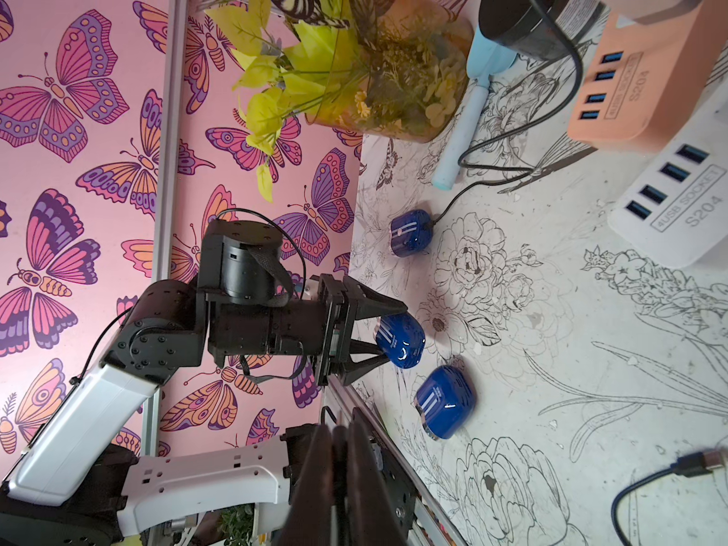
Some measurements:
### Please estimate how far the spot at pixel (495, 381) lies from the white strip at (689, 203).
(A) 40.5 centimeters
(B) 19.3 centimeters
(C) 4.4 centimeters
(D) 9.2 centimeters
B

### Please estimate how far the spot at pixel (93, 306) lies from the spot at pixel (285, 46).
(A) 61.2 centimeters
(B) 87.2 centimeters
A

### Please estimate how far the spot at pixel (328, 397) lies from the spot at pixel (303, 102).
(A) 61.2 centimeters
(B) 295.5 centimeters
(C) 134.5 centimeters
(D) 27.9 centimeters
A

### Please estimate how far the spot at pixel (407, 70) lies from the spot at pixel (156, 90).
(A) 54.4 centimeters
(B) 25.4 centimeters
A

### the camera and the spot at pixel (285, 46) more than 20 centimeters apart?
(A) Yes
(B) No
A

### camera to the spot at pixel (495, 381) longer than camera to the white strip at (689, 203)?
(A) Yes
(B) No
A

